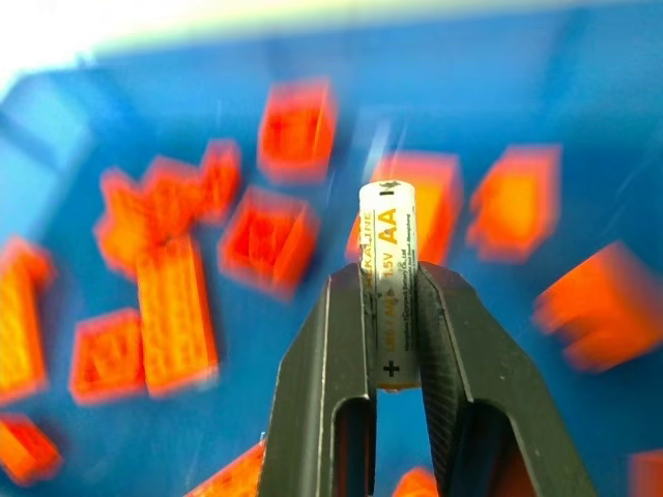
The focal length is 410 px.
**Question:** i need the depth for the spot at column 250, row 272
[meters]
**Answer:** Its depth is about 0.183 meters.

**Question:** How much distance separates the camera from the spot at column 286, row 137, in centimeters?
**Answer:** It's about 19.8 centimeters away.

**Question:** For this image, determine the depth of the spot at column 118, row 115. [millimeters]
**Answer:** 250 millimeters, roughly.

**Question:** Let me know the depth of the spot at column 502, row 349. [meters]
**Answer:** About 0.065 meters from the camera.

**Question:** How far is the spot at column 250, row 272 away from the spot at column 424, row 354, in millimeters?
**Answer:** Roughly 117 millimeters.

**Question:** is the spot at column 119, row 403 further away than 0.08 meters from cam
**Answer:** yes

